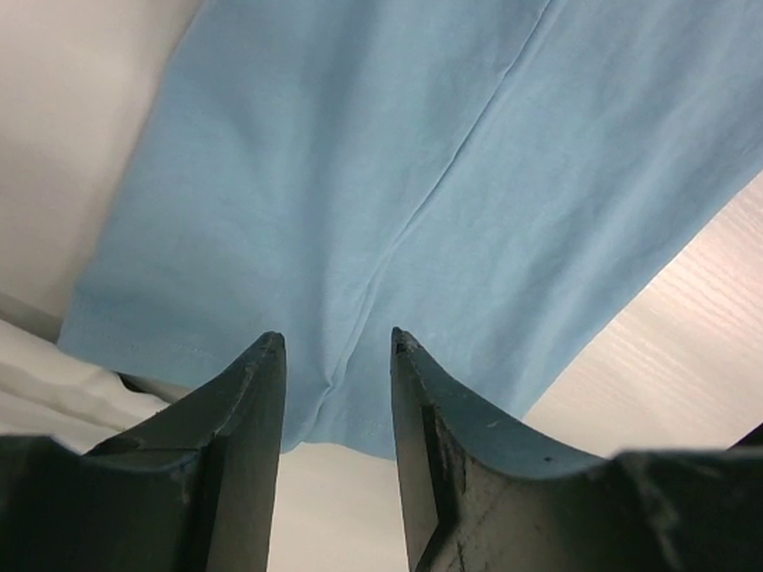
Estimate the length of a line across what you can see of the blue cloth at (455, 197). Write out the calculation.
Physical span ≈ 25.8 cm
Edges: (118, 197), (730, 197)
Apparent span = 730 − 118 = 612 px
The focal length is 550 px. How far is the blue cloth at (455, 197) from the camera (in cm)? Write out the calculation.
Depth = focal length × physical span / apparent span = 550 × 25.8 / 612 = 23.2 cm
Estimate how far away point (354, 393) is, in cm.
26.9
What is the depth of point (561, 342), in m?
0.27
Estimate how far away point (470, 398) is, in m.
0.10
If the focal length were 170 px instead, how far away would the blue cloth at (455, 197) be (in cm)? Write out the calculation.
Depth = focal length × physical span / apparent span = 170 × 25.8 / 612 = 7.2 cm
